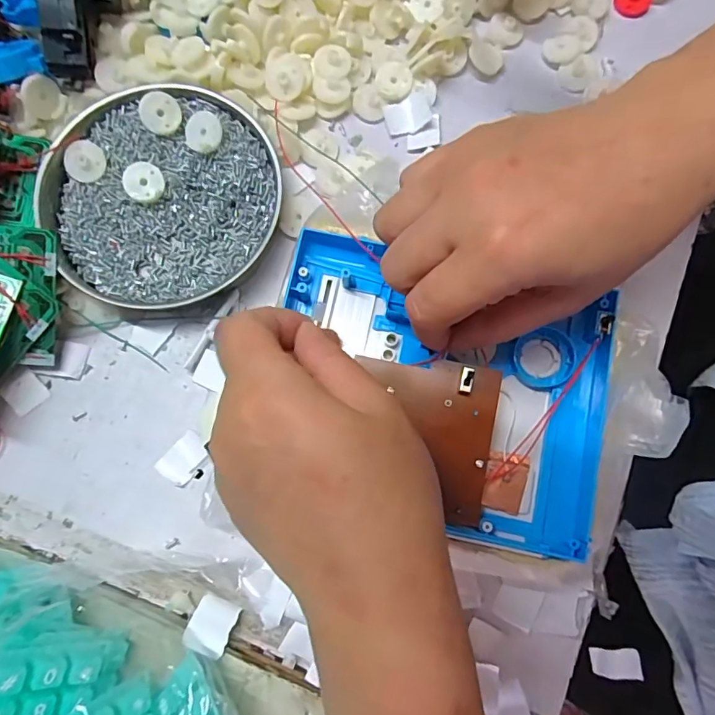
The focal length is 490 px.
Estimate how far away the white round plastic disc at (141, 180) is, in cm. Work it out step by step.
Edges: (121, 182), (165, 182)
Actual size ≈ 2.6 cm
Size in the image = 165 - 121 = 44 px
Depth = focal length * actual size / size in the image = 490 * 2.6 / 44 = 29.0 cm
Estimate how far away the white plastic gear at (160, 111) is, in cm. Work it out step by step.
Edges: (160, 91), (160, 135)
Actual size ≈ 2.6 cm
Size in the image = 135 - 91 = 44 px
Depth = focal length * actual size / size in the image = 490 * 2.6 / 44 = 29.0 cm
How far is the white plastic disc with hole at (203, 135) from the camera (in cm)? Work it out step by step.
Edges: (204, 110), (204, 154)
Actual size ≈ 2.6 cm
Size in the image = 154 - 110 = 44 px
Depth = focal length * actual size / size in the image = 490 * 2.6 / 44 = 29.0 cm
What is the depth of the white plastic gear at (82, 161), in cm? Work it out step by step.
Edges: (85, 139), (85, 183)
Actual size ≈ 2.6 cm
Size in the image = 183 - 139 = 44 px
Depth = focal length * actual size / size in the image = 490 * 2.6 / 44 = 29.0 cm
